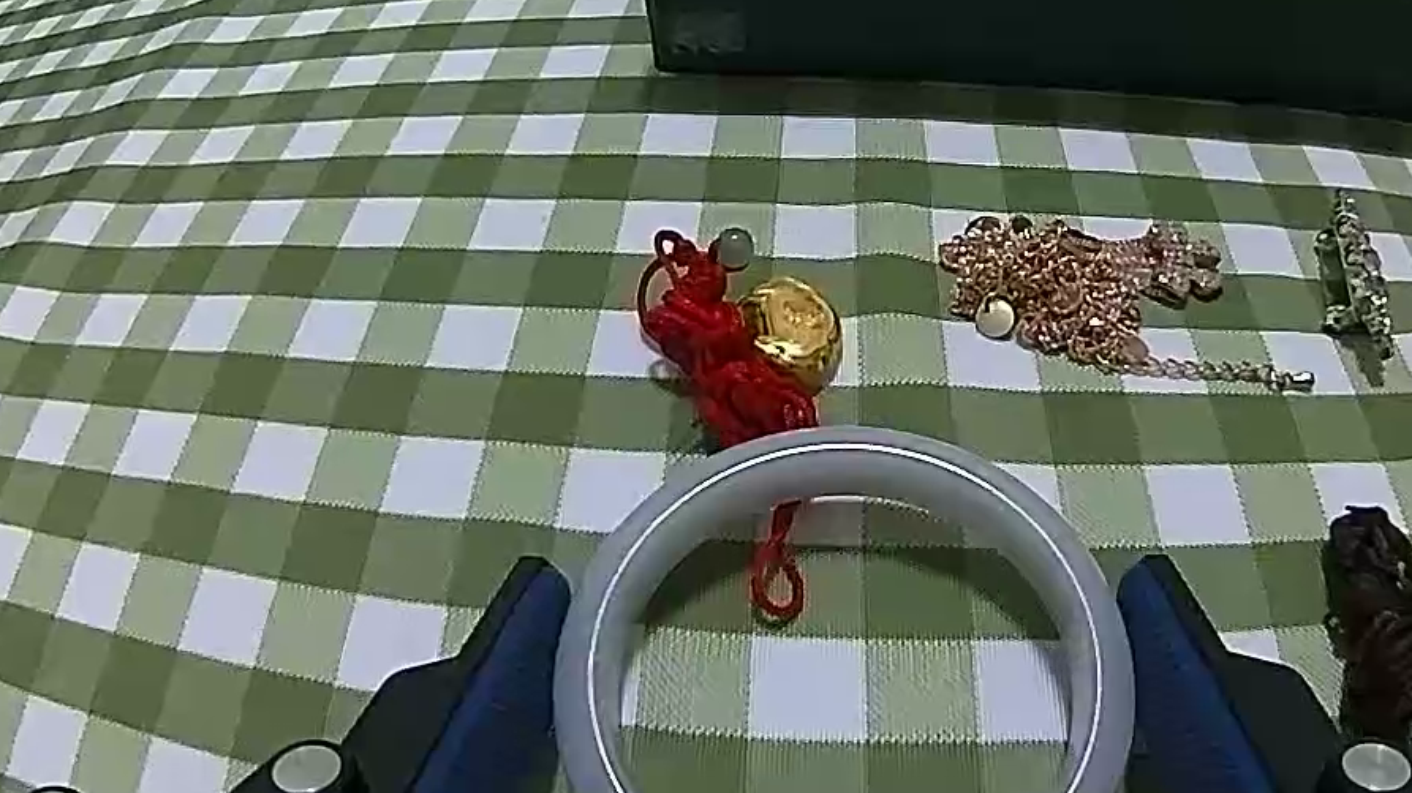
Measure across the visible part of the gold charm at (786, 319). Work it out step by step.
Actual span ≈ 1.8 cm
Endpoints: (756, 289), (835, 369)
Span in pixels = √((835 - 756)² + (369 - 289)²) = 112 px
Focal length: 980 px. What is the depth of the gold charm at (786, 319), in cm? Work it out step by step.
Distance from the camera = focal length · actual span / span in pixels = 980 · 1.8 / 112 = 15.8 cm
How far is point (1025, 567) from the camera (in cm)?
12.2
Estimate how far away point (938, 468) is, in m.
0.13
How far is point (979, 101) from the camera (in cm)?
20.7
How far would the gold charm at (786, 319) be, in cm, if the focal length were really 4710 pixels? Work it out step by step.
Distance from the camera = focal length · actual span / span in pixels = 4710 · 1.8 / 112 = 75.7 cm
